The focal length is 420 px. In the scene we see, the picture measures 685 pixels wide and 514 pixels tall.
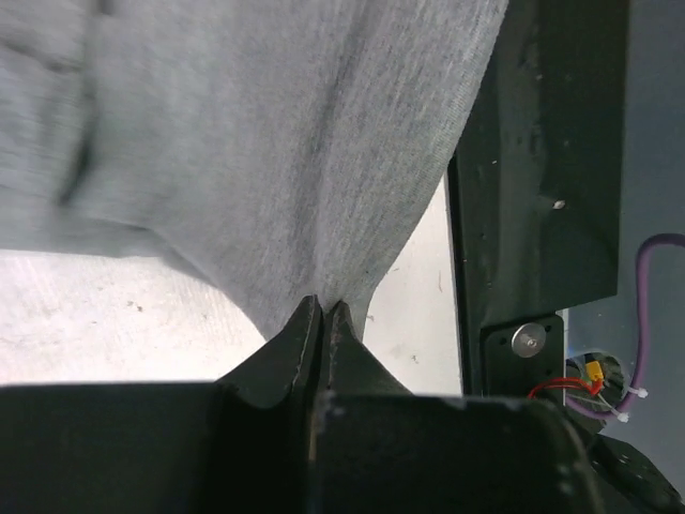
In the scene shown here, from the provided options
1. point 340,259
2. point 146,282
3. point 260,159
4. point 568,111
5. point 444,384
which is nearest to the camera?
point 340,259

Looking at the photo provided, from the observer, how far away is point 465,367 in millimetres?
330

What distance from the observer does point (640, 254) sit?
1.105 ft

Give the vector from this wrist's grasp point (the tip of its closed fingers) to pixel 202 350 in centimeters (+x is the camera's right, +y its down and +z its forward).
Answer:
(-8.6, 4.2, 13.0)

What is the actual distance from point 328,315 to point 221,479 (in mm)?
88

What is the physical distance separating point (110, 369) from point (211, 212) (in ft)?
0.422

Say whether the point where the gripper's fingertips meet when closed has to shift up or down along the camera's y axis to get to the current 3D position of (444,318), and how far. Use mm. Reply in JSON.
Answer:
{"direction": "down", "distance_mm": 25}

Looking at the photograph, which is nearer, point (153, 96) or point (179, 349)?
point (153, 96)

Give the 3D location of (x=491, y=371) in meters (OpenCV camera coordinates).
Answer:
(0.120, 0.087, 0.333)

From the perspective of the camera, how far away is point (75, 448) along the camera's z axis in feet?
0.100

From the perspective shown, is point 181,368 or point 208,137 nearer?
point 208,137

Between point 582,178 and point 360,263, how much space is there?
0.250 metres

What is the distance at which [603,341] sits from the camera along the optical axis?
14.02 inches

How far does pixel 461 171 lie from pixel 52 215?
0.822ft

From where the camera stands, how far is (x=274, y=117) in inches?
8.79

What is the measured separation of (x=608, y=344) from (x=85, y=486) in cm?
41.6

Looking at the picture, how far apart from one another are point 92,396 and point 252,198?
197 millimetres

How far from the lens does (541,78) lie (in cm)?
27.7

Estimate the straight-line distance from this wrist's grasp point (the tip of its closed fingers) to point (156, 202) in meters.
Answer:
0.142

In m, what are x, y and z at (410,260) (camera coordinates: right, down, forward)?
(0.049, -0.001, 0.294)

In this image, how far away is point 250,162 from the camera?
0.744 ft

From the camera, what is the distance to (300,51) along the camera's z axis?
8.34 inches

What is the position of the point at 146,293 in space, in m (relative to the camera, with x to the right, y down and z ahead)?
(-0.121, 0.020, 0.261)

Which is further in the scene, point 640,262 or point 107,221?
point 640,262

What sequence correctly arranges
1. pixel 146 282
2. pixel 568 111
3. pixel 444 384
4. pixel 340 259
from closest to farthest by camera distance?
1. pixel 340 259
2. pixel 146 282
3. pixel 568 111
4. pixel 444 384

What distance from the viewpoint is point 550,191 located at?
0.302 metres

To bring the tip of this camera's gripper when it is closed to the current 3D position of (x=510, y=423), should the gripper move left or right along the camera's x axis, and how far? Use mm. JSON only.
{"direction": "right", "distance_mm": 18}
